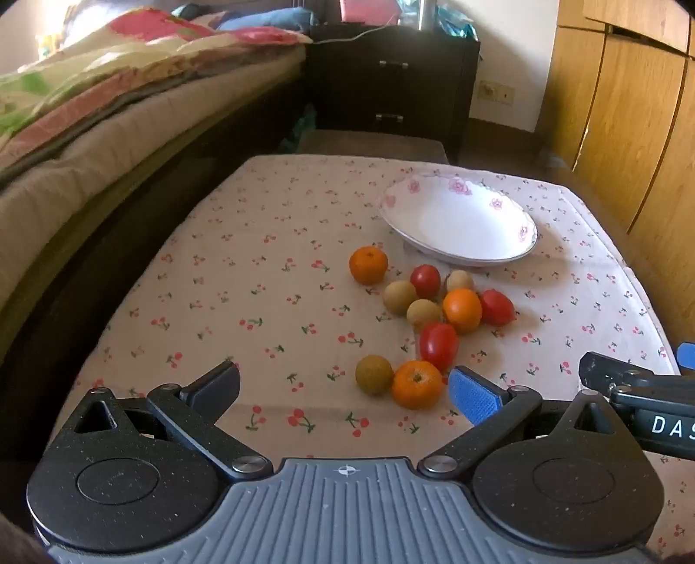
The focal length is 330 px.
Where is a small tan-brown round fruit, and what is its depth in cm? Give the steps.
Position in the image: (372, 372)
Opposite edges: (355, 368), (392, 381)
Span in the image = sqrt((392 - 355)**2 + (381 - 368)**2) = 39 px
Actual span ~ 2.6 cm
Depth = focal length * actual span / span in the image = 330 * 2.6 / 39 = 22.0 cm
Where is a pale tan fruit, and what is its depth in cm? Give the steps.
Position in the image: (423, 312)
Opposite edges: (407, 320), (438, 305)
Span in the image = sqrt((438 - 407)**2 + (320 - 305)**2) = 34 px
Actual span ~ 2.7 cm
Depth = focal length * actual span / span in the image = 330 * 2.7 / 34 = 26.2 cm
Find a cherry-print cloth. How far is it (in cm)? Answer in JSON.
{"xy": [252, 283], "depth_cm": 28.6}
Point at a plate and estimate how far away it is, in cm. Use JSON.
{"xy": [457, 220], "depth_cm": 37.0}
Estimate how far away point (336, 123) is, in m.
1.03
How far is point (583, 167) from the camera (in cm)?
89.1
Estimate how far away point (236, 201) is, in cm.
39.1
